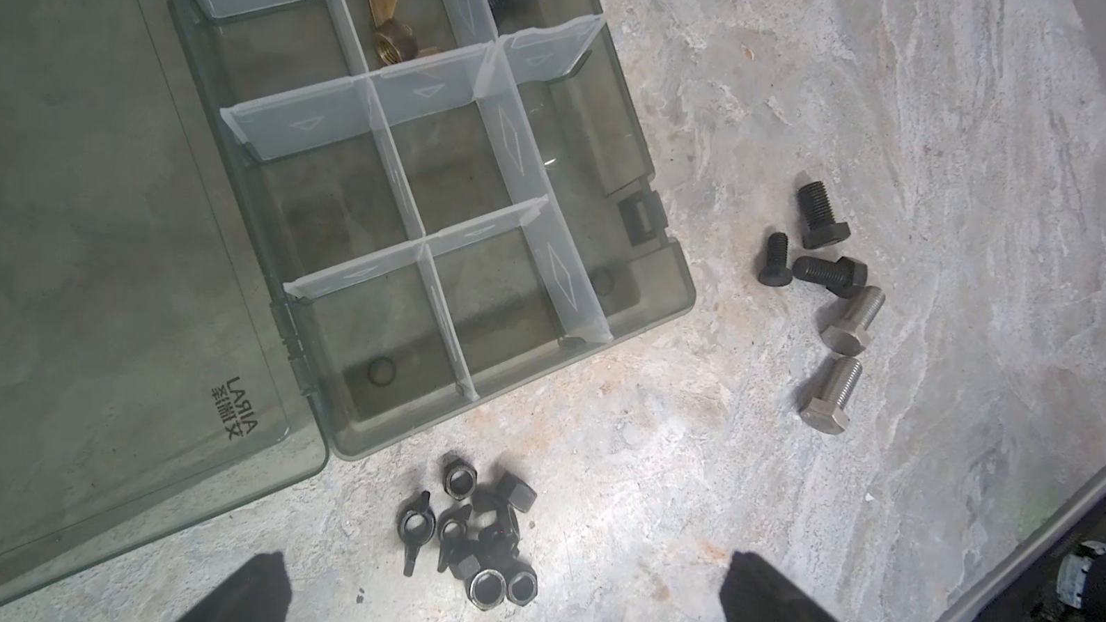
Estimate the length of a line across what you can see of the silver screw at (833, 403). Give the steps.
True span ≈ 5.2 cm
Edge pixels: (816, 429), (860, 364)
Apparent span = √((860 - 816)² + (429 - 364)²) = 78 px
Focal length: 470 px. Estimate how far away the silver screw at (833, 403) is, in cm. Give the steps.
Distance from the camera = focal length · true span / apparent span = 470 · 5.2 / 78 = 31.3 cm
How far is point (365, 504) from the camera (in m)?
0.251
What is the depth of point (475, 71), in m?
0.236
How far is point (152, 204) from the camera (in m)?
0.235
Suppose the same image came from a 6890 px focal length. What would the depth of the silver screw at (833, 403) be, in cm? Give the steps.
Distance from the camera = focal length · true span / apparent span = 6890 · 5.2 / 78 = 459.3 cm
